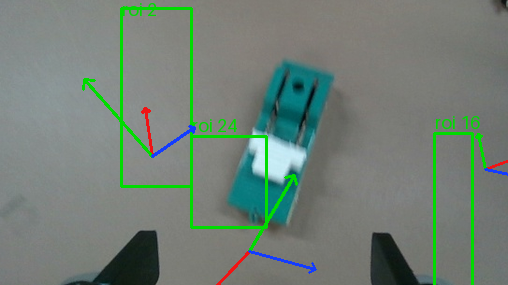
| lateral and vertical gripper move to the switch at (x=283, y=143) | 0.008m to the right and 0.037m up |
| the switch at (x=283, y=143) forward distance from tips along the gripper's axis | 0.083m |
